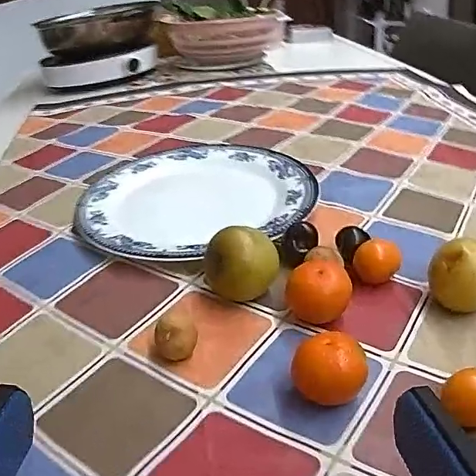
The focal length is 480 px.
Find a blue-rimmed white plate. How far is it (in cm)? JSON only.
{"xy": [96, 210], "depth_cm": 41.6}
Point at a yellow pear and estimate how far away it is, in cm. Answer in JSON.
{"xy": [464, 274], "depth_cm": 26.3}
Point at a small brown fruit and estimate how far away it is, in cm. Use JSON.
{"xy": [177, 335], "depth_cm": 26.7}
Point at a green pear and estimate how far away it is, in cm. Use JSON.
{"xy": [242, 262], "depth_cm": 29.2}
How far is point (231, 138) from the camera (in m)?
0.565
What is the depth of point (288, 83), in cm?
77.1
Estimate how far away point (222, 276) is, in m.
0.298
